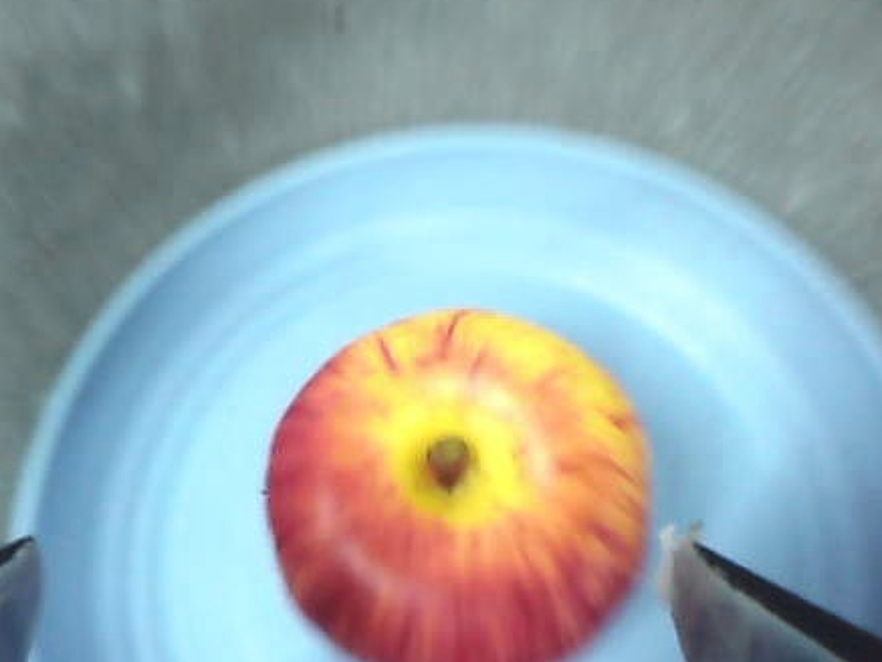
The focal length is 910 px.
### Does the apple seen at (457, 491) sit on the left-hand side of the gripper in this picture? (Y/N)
N

